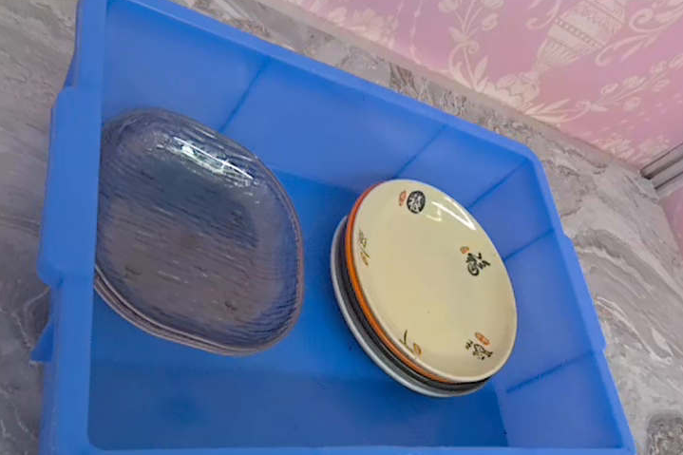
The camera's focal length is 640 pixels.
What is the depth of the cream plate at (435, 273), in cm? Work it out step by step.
Physical size ~ 15.3 cm
Edges: (364, 195), (496, 371)
Size in pixels = sqrt((496 - 364)**2 + (371 - 195)**2) = 220 px
Depth = focal length * physical size / size in pixels = 640 * 15.3 / 220 = 44.5 cm
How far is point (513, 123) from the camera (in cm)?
74.9
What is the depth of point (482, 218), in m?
0.56
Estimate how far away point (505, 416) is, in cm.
50.0
